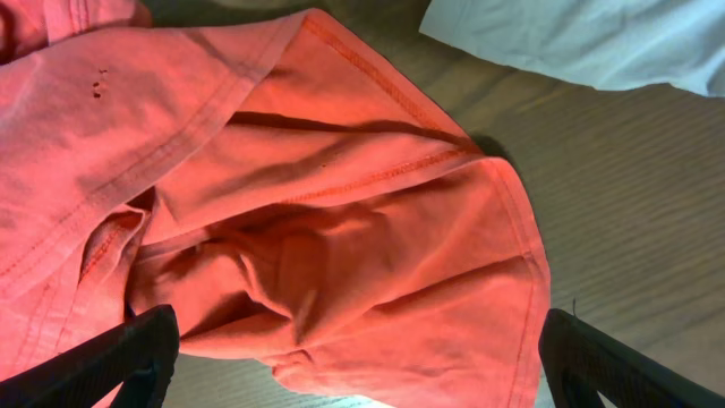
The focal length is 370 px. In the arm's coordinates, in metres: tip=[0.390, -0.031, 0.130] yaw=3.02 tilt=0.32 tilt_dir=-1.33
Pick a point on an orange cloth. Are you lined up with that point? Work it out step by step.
Orange cloth: at (245, 183)
Where the gripper would land: (384, 236)
Gap right in the picture ≈ -0.075 m
Gap up in the picture ≈ 0.031 m
Picture right, in the arm's axes = (cos(yaw), sin(yaw)) = (cos(3.02), sin(3.02)) = (-0.993, 0.121)
Picture up, in the arm's axes = (-sin(yaw), cos(yaw)) = (-0.121, -0.993)
Move = gap right × picture right + gap up × picture up = -0.075 × (-0.993, 0.121) + 0.031 × (-0.121, -0.993) = (0.071, -0.040) m
Goal = tip + move = (0.390, -0.031) + (0.071, -0.040) = (0.461, -0.071) m
Distance to move = √(0.071² + (-0.040)²) = 0.081 m
Lined up (within 0.02 m)? 0.081 ≥ 0.02, so no
